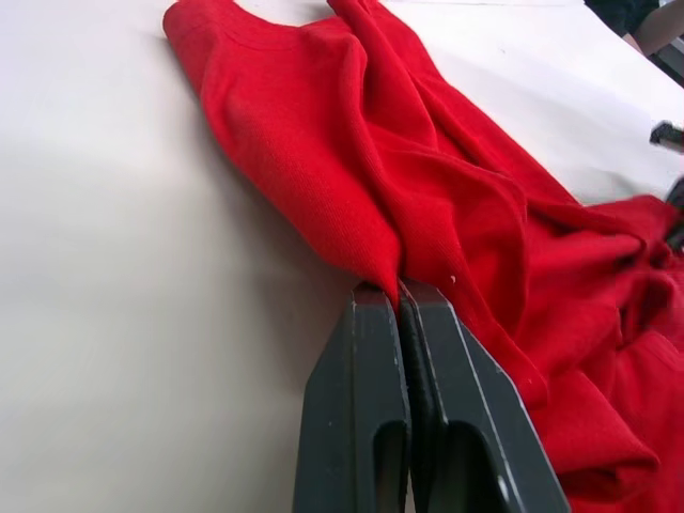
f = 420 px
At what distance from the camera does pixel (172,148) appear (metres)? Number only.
0.141

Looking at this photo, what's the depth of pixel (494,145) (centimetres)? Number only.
21.9

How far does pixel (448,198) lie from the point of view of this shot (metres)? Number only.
0.129

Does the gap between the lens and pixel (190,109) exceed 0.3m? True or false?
false

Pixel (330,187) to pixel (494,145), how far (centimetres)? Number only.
14.8

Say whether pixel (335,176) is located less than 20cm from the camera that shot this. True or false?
true

